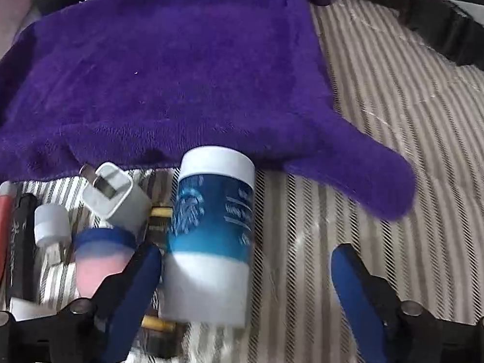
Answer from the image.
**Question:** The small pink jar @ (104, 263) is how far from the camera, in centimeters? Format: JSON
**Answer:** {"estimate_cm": 12.6}

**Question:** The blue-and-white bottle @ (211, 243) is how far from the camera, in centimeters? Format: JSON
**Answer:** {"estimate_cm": 11.0}

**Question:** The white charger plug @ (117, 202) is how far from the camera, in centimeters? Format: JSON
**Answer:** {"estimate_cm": 13.3}

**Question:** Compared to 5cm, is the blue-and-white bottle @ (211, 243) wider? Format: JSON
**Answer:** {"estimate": false}

